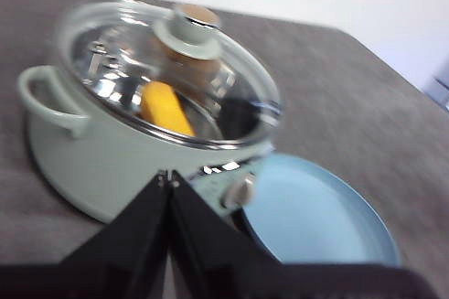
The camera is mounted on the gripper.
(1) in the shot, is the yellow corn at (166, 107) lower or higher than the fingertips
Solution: Higher
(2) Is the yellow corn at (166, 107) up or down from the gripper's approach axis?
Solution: Down
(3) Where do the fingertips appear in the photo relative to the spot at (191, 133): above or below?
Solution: Below
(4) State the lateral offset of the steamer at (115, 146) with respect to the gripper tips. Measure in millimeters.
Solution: 42 millimeters left
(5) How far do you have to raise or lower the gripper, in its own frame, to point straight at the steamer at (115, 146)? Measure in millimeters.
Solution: 79 millimeters down
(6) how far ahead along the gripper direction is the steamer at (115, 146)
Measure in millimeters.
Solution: Around 183 millimeters
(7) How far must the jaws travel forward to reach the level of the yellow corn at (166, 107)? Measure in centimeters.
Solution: Around 31.0 centimeters
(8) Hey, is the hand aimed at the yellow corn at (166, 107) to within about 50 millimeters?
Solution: No
